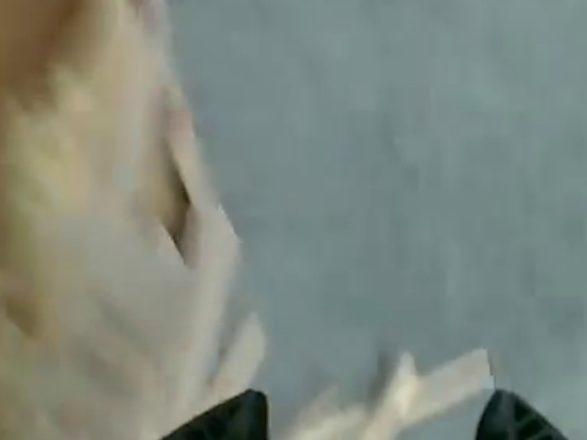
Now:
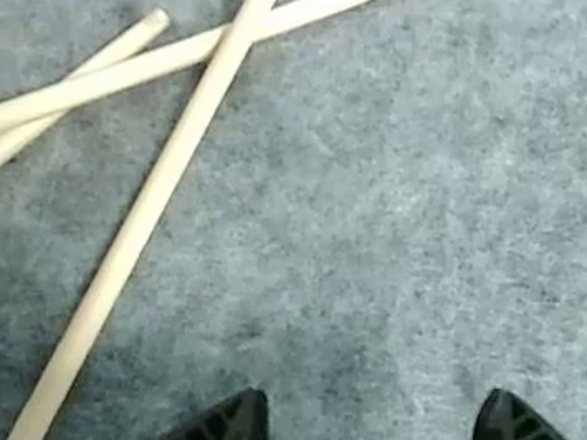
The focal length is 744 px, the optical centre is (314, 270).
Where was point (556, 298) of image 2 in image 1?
out of view
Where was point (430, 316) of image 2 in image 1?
out of view
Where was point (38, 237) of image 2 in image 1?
out of view
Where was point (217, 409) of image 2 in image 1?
on the gripper
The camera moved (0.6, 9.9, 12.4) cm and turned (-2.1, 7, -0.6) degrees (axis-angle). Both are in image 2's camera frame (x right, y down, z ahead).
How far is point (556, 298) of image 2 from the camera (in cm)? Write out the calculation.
In image 1: out of view, so can't triangulate
Depth by eye ≈ 16.3 cm
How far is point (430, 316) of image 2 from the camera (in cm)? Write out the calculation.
In image 1: out of view, so can't triangulate
Depth by eye ≈ 15.9 cm
